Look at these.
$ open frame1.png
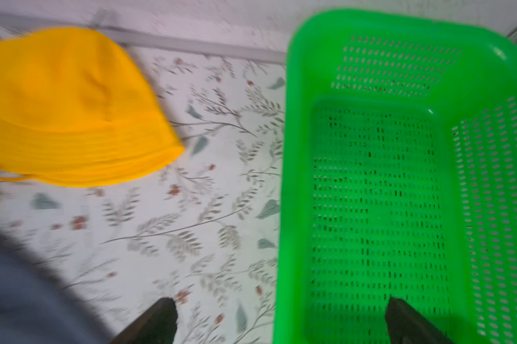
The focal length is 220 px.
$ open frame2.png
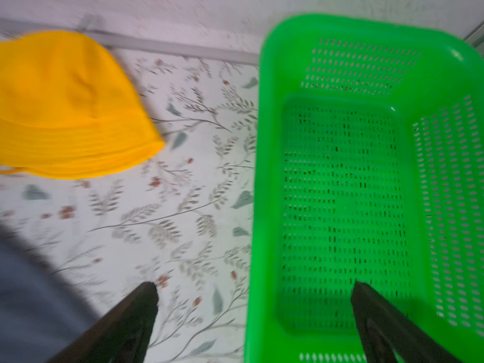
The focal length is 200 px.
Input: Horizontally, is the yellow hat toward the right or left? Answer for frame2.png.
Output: left
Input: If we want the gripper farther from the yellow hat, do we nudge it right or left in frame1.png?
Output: right
